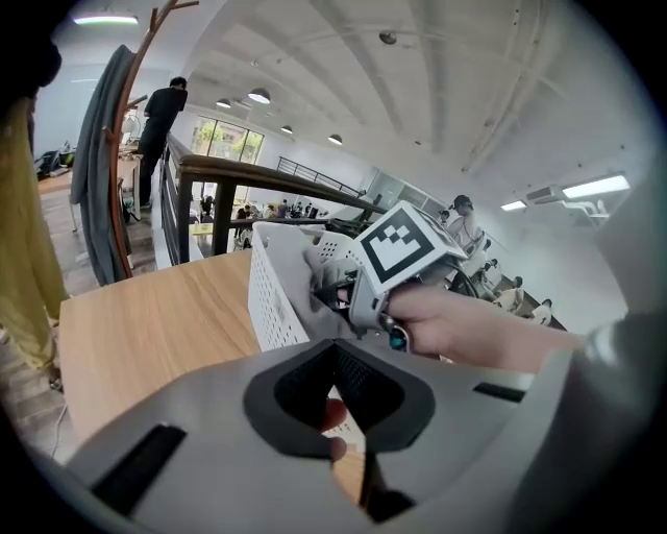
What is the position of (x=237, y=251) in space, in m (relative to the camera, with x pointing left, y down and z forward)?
(0.321, -0.040, 0.483)

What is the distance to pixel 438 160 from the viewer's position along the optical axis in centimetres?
408.9

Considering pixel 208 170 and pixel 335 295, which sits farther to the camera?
pixel 208 170

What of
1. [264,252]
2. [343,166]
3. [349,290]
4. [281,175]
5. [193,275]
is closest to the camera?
[349,290]

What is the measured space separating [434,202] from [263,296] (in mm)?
6266

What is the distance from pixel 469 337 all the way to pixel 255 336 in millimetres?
362

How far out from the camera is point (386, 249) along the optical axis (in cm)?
13.3

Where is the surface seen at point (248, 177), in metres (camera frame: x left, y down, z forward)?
(0.308, -0.317, 0.497)

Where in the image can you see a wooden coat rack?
(116,158)

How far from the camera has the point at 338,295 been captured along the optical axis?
18.6cm

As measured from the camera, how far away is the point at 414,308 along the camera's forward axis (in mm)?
129

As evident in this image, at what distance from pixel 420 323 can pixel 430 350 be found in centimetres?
3.2

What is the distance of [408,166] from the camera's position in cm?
466.6

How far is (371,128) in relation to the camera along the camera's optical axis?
4598 millimetres

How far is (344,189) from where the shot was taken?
233.10 inches

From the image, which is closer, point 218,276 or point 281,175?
point 218,276

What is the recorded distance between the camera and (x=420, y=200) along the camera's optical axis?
501.2 cm

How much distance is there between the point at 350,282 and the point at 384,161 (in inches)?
250.33
